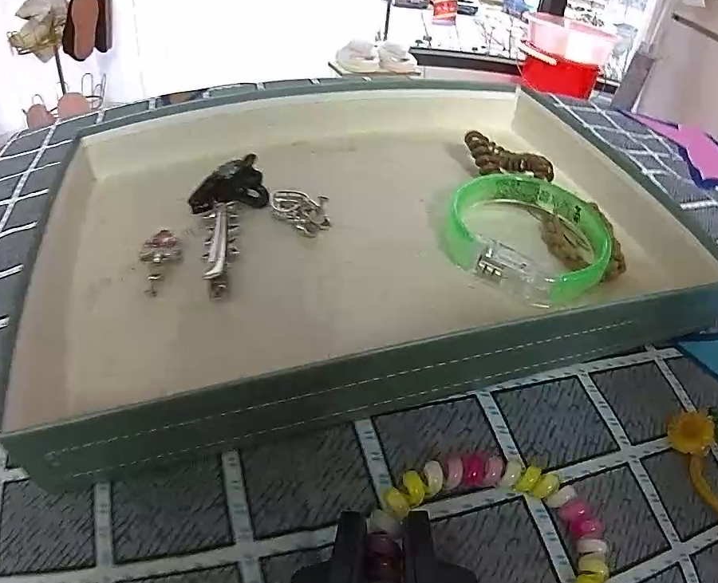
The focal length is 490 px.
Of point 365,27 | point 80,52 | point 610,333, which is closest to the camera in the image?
point 610,333

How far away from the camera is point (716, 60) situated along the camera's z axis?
1.384m

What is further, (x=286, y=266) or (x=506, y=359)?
(x=286, y=266)

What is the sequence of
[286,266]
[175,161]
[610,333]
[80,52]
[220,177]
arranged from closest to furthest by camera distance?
[610,333], [286,266], [220,177], [175,161], [80,52]

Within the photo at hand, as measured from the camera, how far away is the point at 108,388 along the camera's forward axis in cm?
15.2

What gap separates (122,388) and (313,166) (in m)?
0.161

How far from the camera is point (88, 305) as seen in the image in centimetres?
18.1

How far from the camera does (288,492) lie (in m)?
0.131

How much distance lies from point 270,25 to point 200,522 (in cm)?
177.2

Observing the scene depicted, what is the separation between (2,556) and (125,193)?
0.193 m

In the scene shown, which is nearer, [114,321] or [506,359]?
[506,359]

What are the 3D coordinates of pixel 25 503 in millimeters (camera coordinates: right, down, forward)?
(-109, 61, 121)

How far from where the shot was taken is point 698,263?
0.202 meters

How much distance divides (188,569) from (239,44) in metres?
1.797

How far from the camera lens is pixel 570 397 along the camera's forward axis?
162mm

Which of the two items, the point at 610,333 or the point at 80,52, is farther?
the point at 80,52

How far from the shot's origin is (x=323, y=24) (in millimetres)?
1581

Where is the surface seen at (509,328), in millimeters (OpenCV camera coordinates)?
(43, 10, 138)

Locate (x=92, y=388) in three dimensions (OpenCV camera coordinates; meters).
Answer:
(-0.094, 0.029, 0.152)

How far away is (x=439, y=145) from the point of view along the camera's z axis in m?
0.295

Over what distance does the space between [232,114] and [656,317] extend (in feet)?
0.799

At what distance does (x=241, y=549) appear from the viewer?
0.384ft

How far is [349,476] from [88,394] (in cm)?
9.5
